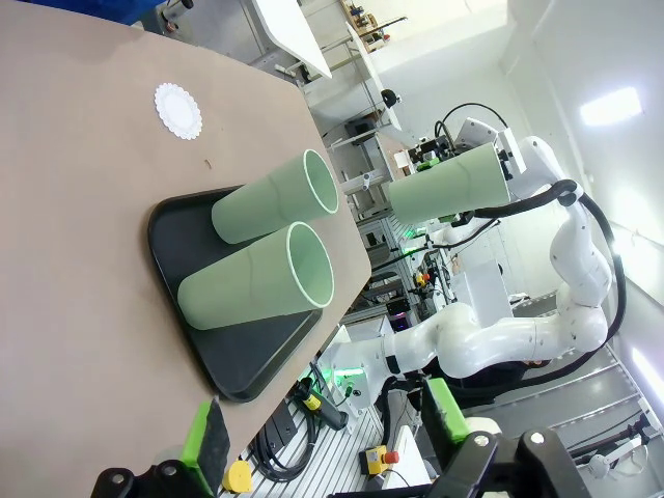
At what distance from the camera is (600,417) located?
8.849 ft

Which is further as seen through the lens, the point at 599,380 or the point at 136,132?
the point at 599,380

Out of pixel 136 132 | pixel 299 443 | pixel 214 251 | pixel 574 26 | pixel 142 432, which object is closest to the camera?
pixel 142 432

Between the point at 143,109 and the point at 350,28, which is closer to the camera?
the point at 143,109

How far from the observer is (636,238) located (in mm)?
2673

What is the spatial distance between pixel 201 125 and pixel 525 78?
434.1 cm

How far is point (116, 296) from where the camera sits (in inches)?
12.31

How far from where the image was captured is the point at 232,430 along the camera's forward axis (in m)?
0.395

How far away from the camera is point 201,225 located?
1.477 feet

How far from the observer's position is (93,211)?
30.7cm

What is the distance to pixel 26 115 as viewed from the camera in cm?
24.3

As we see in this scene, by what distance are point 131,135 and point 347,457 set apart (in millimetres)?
899

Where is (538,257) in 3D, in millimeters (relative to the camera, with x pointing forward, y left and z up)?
(4054, -2478, -44)

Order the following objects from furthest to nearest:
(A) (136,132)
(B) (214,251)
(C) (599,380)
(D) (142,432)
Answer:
(C) (599,380)
(B) (214,251)
(A) (136,132)
(D) (142,432)

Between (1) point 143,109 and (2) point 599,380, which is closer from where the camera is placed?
(1) point 143,109

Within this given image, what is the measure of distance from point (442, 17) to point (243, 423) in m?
3.984

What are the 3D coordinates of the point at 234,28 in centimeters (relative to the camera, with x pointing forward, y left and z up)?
(216.3, 66.4, 152.7)

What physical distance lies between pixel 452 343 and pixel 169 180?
69.1 cm

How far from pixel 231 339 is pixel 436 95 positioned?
420.8 centimetres

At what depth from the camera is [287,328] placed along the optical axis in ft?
1.837

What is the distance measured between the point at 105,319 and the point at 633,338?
4469 mm

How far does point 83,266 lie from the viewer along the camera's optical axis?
0.286 meters

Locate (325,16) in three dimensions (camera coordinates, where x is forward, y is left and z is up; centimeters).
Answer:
(314.9, 7.6, 232.0)
